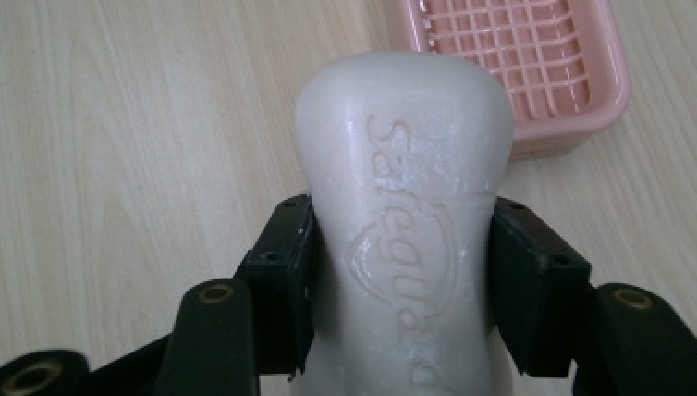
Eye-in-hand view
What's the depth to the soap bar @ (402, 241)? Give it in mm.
That's 68mm.

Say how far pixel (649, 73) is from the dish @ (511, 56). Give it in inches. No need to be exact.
approx 3in

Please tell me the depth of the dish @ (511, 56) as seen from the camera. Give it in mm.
Roughly 173mm.

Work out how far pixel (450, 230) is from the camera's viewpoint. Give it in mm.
Close to 68mm.

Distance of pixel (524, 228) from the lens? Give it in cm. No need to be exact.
7cm.

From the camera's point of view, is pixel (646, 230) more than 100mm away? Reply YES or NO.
YES

